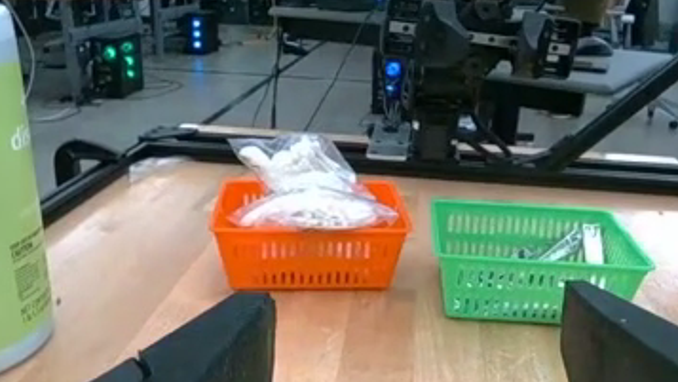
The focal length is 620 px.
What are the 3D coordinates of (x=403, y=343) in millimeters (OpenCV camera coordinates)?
(45, 105, 425)

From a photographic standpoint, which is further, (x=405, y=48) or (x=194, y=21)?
(x=194, y=21)

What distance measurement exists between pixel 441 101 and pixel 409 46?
17.8 cm

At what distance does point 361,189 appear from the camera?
50.5 centimetres

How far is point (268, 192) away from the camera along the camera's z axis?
0.491 m

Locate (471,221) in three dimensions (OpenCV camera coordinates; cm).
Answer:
(11.6, 2.7, 53.3)

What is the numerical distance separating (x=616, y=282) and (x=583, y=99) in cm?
80.0

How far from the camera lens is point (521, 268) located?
0.427 m

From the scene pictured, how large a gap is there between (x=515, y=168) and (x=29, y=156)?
0.572 meters

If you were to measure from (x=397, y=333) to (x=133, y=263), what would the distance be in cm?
23.9

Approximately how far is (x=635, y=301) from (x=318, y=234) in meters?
0.264

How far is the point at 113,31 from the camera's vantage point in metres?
4.407

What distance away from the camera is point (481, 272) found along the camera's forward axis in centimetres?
43.2

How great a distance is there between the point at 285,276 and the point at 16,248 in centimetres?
19.0

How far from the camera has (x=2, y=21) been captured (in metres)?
0.356

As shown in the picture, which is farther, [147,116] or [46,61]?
[46,61]

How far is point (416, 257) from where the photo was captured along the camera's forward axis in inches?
21.79

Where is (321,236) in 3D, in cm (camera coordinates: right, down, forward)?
(-1.2, 3.4, 46.4)

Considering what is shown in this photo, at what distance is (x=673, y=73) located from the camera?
71.6 centimetres

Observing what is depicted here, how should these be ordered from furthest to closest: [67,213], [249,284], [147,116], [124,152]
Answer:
[147,116]
[124,152]
[67,213]
[249,284]

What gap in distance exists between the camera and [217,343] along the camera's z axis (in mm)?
80

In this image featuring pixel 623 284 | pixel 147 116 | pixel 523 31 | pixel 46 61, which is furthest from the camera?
pixel 46 61

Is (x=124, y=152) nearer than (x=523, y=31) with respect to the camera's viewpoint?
No
